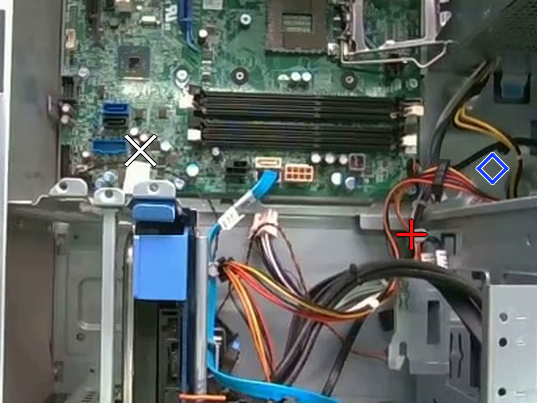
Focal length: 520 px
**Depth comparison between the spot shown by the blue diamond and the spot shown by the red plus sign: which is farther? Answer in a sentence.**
The more distant is the spot shown by the blue diamond.

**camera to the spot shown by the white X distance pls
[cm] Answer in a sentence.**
The camera is 34.4 cm from the spot shown by the white X.

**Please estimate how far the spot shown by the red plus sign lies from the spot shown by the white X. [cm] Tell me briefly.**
Roughly 18.3 cm in a straight line.

